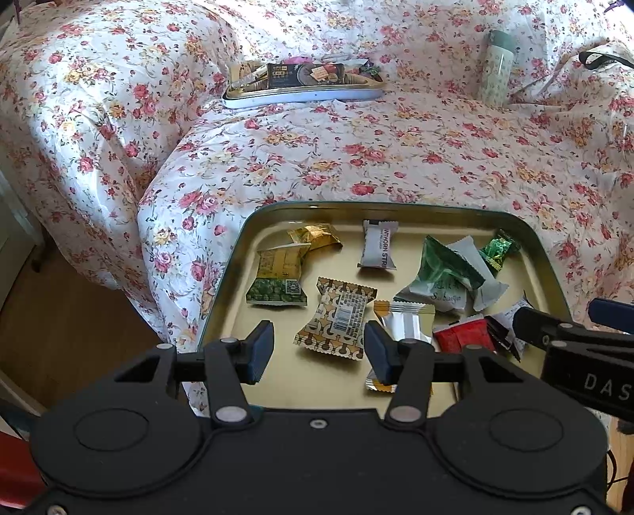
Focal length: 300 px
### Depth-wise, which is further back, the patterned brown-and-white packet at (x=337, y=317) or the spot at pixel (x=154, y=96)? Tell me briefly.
It's the spot at pixel (x=154, y=96).

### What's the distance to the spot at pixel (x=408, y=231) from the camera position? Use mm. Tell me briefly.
I'd say 301 millimetres.

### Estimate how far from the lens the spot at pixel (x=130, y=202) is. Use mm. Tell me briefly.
Its depth is about 363 millimetres.

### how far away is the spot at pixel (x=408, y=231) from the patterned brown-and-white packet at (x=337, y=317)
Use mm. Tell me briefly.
Best guess: 134 millimetres.

